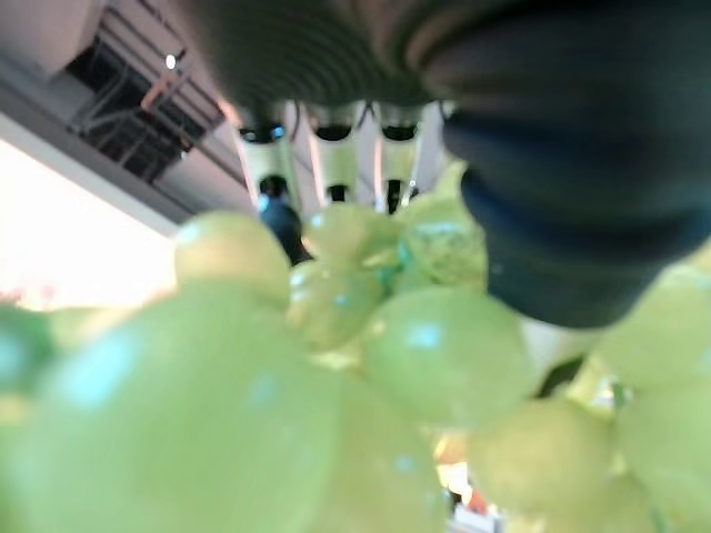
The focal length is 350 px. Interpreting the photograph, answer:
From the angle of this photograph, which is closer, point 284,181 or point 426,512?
point 426,512

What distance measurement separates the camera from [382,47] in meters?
0.06

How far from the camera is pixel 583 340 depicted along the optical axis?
6.2 centimetres

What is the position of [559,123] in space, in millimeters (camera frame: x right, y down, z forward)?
(26, -22, 46)

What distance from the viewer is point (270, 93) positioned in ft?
0.28

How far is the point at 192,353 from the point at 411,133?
0.10 m

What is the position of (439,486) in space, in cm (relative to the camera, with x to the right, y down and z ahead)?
(1.5, 3.9, 6.8)

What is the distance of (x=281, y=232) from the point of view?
4.38 inches

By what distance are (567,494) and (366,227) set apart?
0.265 ft

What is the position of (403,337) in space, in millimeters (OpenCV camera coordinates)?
(8, 10, 69)

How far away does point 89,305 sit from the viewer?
0.197ft

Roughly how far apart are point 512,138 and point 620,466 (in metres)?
0.07

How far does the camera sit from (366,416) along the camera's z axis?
6.5 cm

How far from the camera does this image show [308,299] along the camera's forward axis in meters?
0.10

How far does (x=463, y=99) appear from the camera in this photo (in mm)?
56

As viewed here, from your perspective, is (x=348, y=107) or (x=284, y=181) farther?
(x=284, y=181)

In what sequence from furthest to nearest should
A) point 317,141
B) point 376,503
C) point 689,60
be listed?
point 317,141
point 376,503
point 689,60

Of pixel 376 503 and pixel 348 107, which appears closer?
pixel 376 503

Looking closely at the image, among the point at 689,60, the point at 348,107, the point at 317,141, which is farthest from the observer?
the point at 317,141

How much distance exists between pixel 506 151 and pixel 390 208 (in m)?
0.10

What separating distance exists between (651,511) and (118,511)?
9.3 centimetres

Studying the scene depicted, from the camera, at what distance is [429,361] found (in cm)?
6.5
